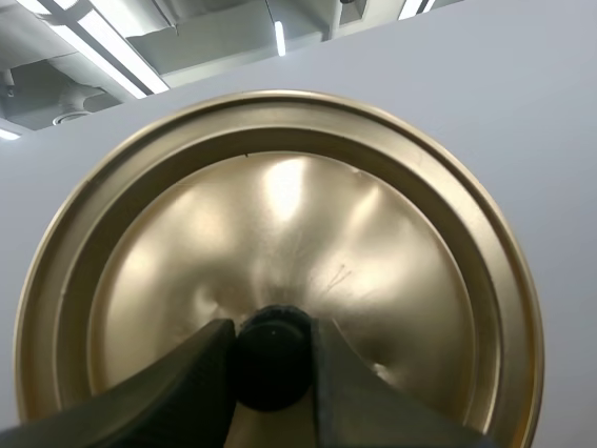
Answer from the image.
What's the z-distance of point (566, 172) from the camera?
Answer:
0.444 m
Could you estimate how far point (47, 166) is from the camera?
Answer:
0.482 m
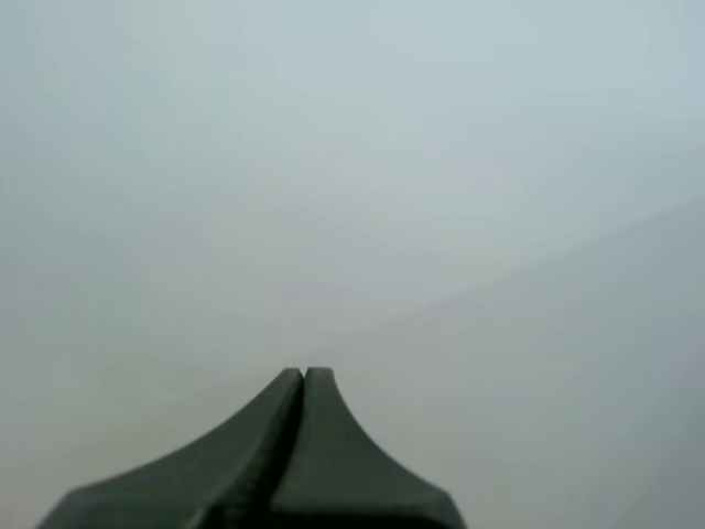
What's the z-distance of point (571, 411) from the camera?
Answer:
0.410 m
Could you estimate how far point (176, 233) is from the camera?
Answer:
0.423 m
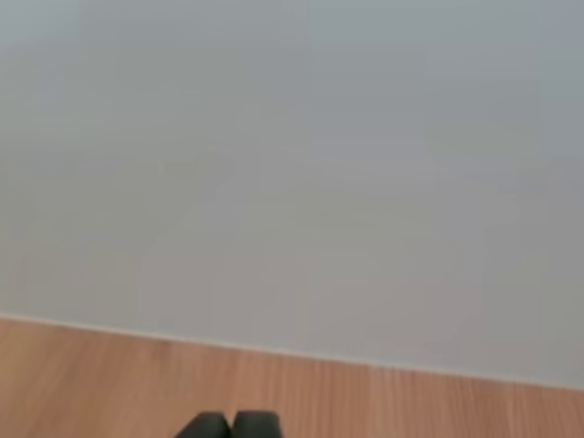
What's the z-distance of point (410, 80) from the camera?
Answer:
0.345 m
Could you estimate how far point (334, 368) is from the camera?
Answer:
0.432 m
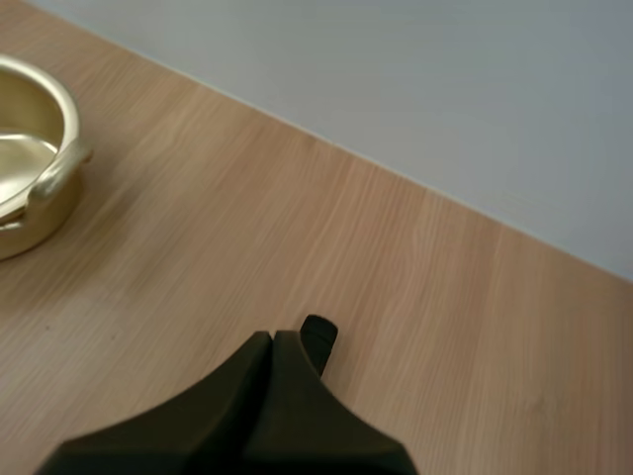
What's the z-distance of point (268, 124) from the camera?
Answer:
0.398 m
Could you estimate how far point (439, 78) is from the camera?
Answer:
0.299 m
